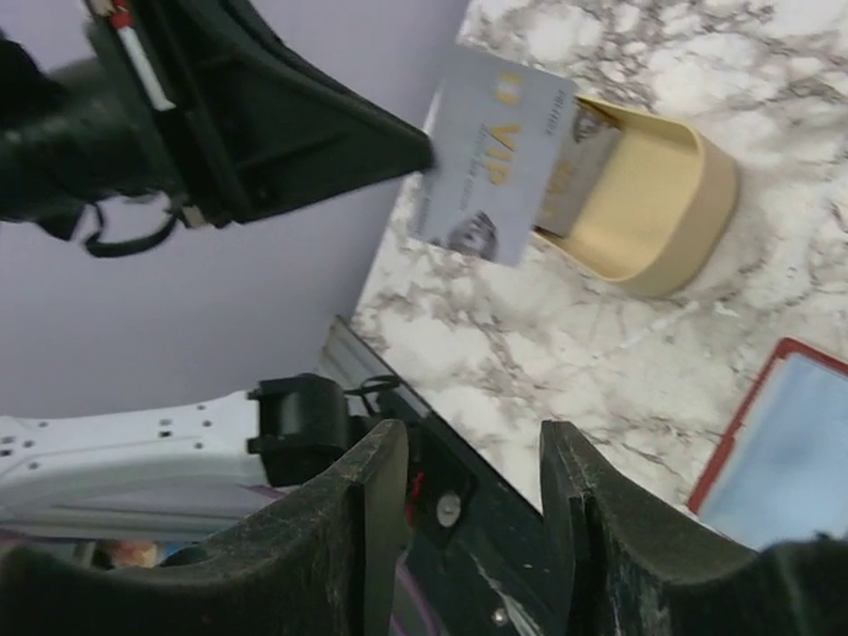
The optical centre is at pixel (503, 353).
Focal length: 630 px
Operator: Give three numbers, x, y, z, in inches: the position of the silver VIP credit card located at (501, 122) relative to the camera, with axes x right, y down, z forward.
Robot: (0.0, -3.7, 10.1)
